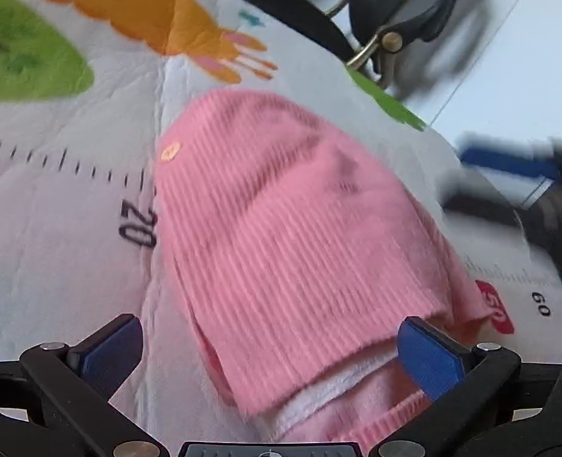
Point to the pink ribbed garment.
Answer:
(298, 230)

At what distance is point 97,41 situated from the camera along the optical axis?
0.340m

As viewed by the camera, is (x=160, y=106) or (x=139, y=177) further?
(x=160, y=106)

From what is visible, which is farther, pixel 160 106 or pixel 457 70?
pixel 457 70

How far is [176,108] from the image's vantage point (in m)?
0.334

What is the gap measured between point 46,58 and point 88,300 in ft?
0.680

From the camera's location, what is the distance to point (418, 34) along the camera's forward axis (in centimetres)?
96.6

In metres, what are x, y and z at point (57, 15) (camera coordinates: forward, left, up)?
(0.322, 0.190, 0.180)

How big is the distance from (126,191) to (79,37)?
17.7cm

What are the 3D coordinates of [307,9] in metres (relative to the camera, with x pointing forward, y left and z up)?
(1.251, -0.081, 0.654)

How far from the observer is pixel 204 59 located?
42.0 cm

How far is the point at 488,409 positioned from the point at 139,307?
164 mm

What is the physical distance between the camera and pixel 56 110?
0.262 metres

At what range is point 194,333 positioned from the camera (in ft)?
0.671

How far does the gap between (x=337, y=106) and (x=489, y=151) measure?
28.7 cm

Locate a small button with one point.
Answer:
(169,150)

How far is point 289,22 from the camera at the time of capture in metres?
1.084

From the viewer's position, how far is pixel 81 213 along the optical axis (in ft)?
0.720

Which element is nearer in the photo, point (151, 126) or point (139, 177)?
point (139, 177)
